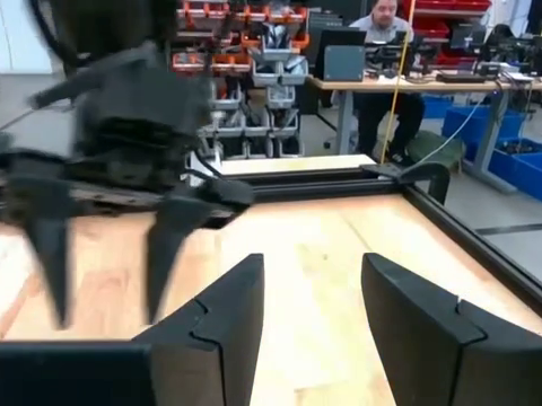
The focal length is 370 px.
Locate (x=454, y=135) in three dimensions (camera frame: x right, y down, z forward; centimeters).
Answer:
(142.0, -52.0, 279.1)

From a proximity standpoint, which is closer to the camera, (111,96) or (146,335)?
(146,335)

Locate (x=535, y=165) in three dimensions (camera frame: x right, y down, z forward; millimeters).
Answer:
(1977, -283, 2670)

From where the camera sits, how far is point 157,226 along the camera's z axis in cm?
24.4

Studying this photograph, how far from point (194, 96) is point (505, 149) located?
3.242 meters

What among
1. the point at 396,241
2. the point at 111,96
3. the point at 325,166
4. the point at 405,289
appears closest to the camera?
the point at 405,289

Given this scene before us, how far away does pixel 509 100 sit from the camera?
8.366ft

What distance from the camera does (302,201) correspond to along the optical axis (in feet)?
1.839

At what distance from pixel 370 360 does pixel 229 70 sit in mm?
1905

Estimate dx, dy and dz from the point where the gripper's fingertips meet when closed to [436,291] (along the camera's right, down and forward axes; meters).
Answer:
(0.023, 0.000, -0.032)

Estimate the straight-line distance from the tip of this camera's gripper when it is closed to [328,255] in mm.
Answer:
332

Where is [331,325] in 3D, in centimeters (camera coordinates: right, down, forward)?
(5.6, 11.3, 33.5)

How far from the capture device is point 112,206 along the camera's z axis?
243mm

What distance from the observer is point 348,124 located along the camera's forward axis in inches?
95.60

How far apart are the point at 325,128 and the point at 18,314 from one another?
3.581 m

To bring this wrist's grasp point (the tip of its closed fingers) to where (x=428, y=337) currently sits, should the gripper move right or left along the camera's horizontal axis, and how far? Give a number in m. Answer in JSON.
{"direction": "right", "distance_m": 0.017}

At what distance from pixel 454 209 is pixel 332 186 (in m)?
2.118

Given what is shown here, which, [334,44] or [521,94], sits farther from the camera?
[521,94]

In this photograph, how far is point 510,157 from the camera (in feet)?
8.665

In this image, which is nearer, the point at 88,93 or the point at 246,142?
the point at 88,93

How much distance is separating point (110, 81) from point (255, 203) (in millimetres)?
368

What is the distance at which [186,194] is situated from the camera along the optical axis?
25.4 centimetres

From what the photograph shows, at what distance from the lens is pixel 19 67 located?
169.00 inches

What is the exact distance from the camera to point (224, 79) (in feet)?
6.660

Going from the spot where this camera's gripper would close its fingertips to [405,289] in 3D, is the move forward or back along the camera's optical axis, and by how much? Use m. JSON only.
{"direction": "back", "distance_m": 0.030}

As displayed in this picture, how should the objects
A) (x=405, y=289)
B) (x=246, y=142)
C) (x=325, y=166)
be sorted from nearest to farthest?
1. (x=405, y=289)
2. (x=325, y=166)
3. (x=246, y=142)

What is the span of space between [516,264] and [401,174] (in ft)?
0.740
